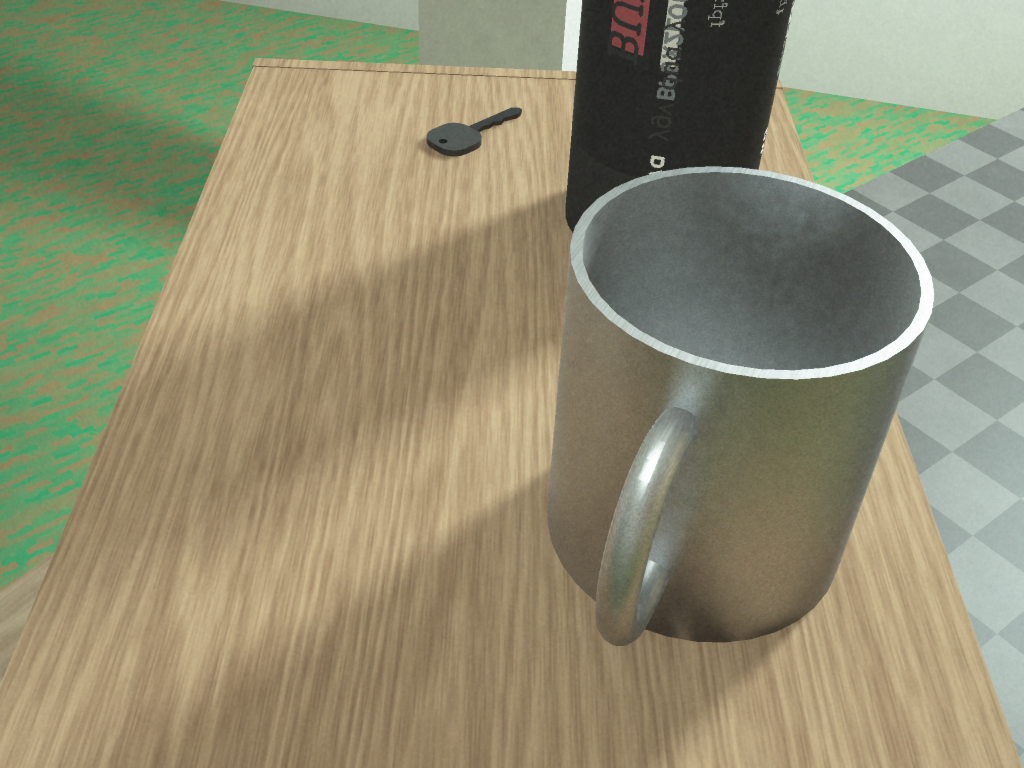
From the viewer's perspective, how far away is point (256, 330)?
405 mm

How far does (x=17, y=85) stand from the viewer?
2.858 metres

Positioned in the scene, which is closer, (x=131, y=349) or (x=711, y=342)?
(x=711, y=342)

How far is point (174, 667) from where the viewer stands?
299mm

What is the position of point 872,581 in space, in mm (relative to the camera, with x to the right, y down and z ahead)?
(106, 58, 330)

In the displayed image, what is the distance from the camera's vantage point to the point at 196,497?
344 mm

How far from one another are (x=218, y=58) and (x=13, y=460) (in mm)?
1514

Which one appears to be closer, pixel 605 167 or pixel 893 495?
pixel 893 495

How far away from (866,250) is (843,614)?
0.104m

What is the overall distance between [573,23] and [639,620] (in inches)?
63.62

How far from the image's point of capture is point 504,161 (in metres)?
0.500

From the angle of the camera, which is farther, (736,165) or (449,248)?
(449,248)

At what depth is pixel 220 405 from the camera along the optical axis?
37.5 cm

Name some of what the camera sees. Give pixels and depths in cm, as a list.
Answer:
- key (465, 135): 51.0 cm

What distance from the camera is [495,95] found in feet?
1.792

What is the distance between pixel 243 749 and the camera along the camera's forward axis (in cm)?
28.2

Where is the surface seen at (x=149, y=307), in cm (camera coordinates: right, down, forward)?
(-71.5, -15.1, 220.4)

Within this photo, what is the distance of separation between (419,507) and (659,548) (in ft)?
0.282
